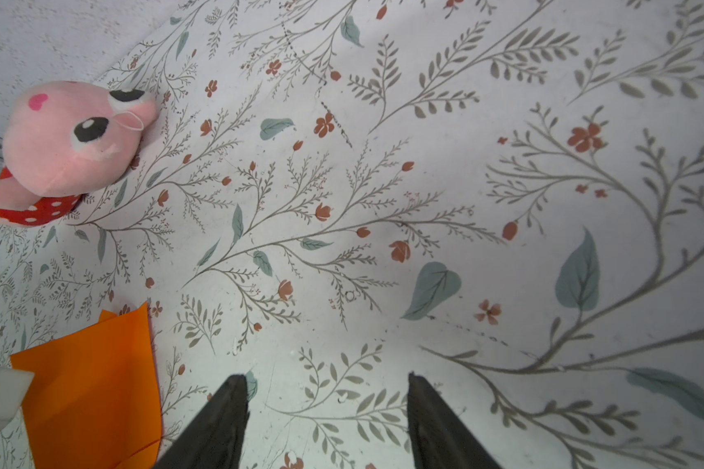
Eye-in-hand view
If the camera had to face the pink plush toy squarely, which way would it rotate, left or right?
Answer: left
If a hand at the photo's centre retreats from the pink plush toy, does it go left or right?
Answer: right
